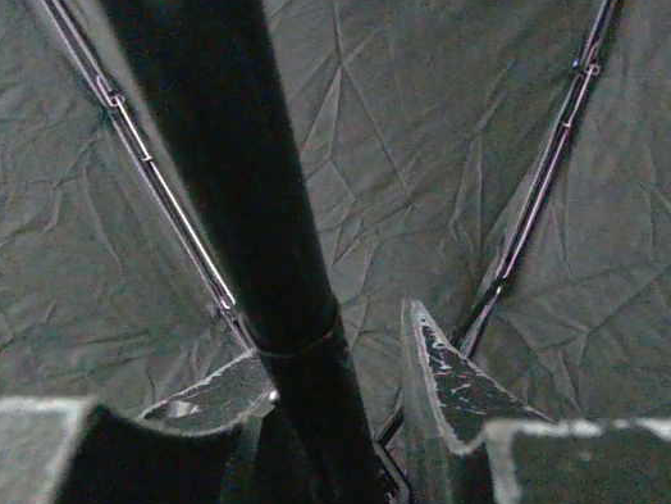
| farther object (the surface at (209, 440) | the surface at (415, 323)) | The surface at (415, 323). |
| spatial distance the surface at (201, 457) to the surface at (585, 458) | 3 cm. |
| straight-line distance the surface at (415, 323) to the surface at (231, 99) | 8 cm. |
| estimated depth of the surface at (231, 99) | 5 cm. |
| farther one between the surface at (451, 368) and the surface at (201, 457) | The surface at (451, 368). |
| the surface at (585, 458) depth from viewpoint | 3 cm. |
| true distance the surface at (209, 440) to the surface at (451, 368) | 6 cm. |
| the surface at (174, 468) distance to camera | 4 cm. |
